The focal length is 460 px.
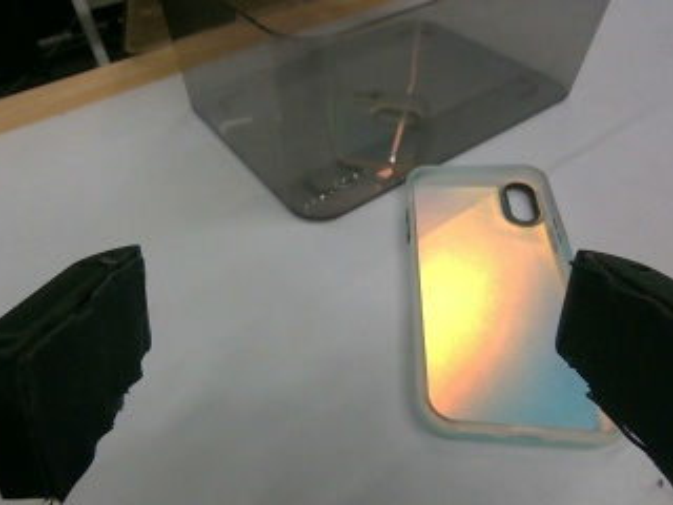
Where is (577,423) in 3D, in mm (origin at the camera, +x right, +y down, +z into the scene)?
(90, 64, 175)

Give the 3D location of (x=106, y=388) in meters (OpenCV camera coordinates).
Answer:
(-0.038, 0.023, 0.073)

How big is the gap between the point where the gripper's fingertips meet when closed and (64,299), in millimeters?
64

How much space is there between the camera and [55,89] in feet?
1.22

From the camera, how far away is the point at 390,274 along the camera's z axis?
222 mm

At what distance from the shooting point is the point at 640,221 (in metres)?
0.24

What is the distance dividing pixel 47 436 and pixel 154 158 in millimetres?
252

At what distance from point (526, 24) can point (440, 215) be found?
108mm

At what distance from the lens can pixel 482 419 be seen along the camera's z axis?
0.18m

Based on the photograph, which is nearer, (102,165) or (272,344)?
(272,344)

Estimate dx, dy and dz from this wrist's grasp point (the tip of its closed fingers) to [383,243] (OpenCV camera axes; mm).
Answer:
(21, -12, 122)

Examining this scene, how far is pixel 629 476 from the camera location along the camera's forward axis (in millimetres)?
164

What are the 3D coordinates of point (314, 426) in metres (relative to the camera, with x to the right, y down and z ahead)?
(-0.009, 0.066, 0.174)

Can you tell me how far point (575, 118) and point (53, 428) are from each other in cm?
33.1

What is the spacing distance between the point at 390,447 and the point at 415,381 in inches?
1.12

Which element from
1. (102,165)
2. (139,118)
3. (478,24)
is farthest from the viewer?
(139,118)

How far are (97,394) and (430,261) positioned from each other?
178 millimetres

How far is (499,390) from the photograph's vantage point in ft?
0.60

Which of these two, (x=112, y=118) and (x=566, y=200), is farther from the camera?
(x=112, y=118)

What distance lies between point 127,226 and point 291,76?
128 millimetres

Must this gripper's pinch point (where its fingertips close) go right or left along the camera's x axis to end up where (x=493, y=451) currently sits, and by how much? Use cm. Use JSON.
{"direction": "right", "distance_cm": 5.4}

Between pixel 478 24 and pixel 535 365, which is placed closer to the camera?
pixel 535 365

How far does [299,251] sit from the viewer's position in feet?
0.76

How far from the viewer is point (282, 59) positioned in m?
0.18

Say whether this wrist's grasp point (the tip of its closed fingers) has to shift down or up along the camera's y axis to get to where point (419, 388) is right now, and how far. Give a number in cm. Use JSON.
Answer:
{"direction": "down", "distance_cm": 4.7}

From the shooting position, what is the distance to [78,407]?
66mm

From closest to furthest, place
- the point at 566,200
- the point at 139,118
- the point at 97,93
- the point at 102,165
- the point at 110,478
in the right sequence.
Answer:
the point at 110,478 → the point at 566,200 → the point at 102,165 → the point at 139,118 → the point at 97,93
